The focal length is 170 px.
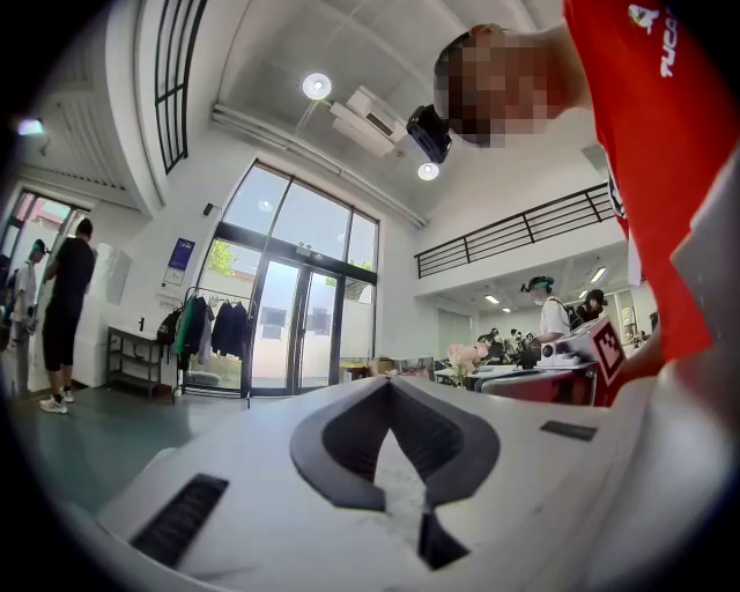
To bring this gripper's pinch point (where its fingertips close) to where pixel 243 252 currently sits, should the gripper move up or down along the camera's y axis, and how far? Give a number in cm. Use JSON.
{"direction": "up", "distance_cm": 69.5}

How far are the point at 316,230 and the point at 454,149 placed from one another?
13.026 feet

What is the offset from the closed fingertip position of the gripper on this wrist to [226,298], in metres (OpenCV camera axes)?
(-2.085, 0.026, 1.865)

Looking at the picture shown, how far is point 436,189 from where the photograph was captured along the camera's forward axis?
456.1cm

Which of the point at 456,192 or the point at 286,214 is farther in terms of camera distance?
the point at 456,192

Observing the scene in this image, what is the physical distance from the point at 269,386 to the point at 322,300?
1.705 metres

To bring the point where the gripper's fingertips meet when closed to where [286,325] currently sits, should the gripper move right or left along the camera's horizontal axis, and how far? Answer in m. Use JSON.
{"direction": "left", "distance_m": 1.493}

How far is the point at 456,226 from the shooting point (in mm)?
3995

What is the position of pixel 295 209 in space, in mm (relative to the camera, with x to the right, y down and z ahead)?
(-1597, -1633, 3061)

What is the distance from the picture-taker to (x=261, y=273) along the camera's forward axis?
8.231ft

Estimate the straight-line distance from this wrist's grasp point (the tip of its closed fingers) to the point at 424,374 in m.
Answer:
3.939

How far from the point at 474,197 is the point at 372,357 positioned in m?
4.476

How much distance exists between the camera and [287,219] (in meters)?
2.926

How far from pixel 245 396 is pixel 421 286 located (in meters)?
4.307

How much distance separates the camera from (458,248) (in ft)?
12.765

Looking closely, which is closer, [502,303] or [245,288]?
[245,288]

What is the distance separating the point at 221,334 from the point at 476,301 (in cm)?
634.6

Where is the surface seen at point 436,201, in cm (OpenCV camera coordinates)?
(169.2, -261.7, 454.4)

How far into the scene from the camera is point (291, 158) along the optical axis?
109.05 inches

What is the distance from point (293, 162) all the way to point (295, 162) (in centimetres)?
5.0

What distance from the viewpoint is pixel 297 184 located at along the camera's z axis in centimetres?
314.6

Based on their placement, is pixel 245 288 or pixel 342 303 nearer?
pixel 245 288

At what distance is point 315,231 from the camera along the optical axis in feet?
10.755

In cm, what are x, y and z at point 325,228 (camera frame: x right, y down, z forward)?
(-107.4, -135.2, 344.7)

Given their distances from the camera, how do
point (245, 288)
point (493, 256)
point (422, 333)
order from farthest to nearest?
point (422, 333)
point (493, 256)
point (245, 288)

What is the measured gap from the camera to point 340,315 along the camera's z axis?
10.852ft

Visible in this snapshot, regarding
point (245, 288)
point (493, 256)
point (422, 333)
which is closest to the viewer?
point (245, 288)
